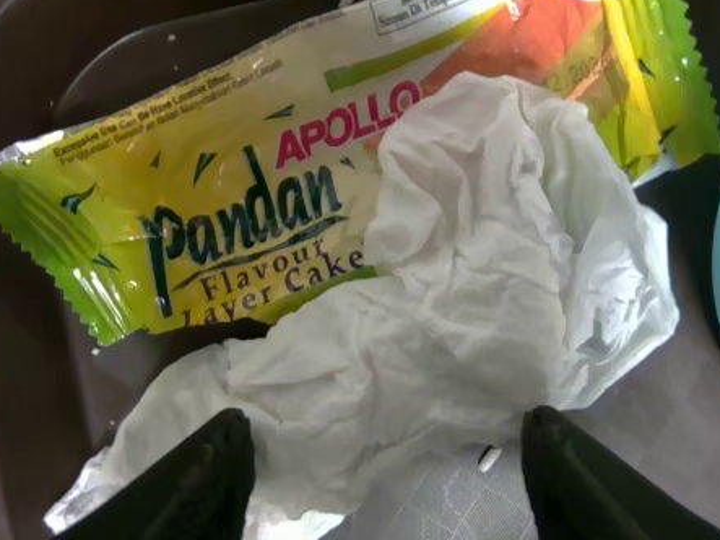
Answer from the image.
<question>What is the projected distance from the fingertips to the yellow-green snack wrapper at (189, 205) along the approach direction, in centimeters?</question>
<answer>Something like 2.3cm.</answer>
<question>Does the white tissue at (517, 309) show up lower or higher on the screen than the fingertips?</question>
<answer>In the photo, the white tissue at (517, 309) appears higher than the fingertips.</answer>
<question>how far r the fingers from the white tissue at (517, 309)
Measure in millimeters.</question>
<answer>Estimated at 34mm.</answer>
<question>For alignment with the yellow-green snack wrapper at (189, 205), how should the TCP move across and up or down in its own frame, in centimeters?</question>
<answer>Go 3.6cm to the left and 3.5cm up.</answer>
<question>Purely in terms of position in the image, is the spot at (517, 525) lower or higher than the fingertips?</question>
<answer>In the image, the spot at (517, 525) appears lower than the fingertips.</answer>
